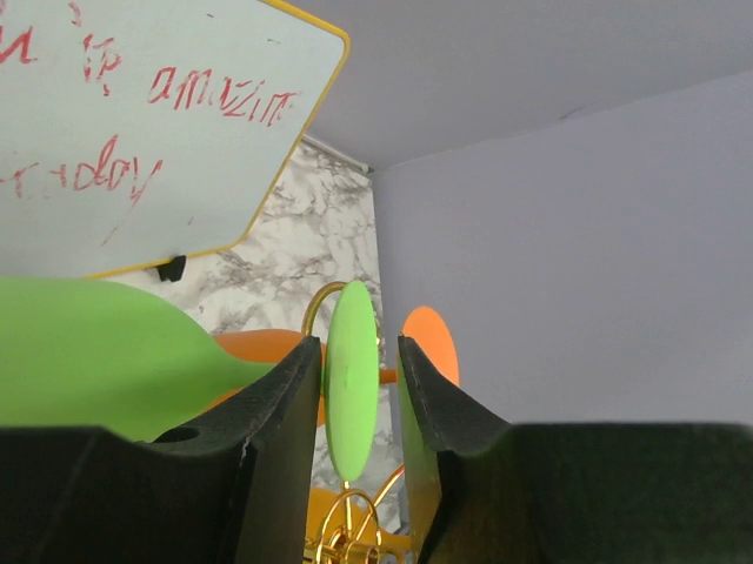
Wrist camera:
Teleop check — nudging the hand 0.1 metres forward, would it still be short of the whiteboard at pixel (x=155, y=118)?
yes
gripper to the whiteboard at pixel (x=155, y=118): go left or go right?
left
